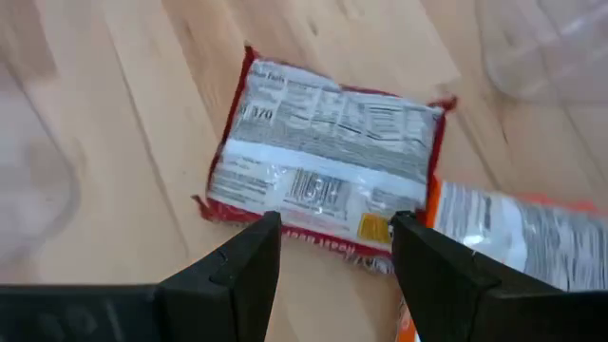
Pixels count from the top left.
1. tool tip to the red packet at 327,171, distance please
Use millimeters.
40 mm
